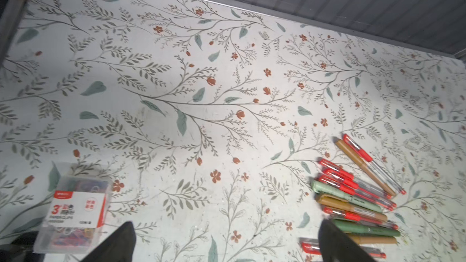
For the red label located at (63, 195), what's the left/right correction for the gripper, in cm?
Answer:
Left by 17.1 centimeters
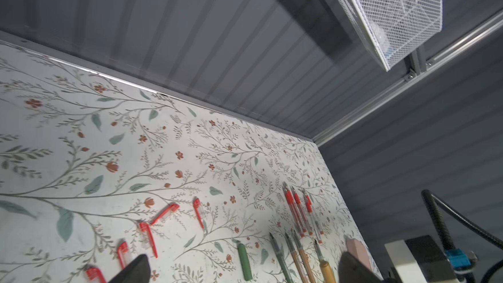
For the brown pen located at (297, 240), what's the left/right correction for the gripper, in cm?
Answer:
Right by 13.7 centimeters
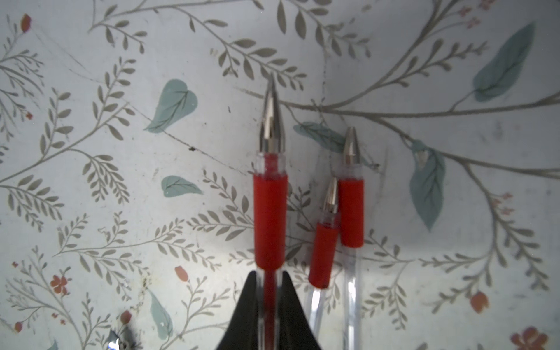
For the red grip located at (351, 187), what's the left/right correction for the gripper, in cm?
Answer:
Right by 3.5 centimeters
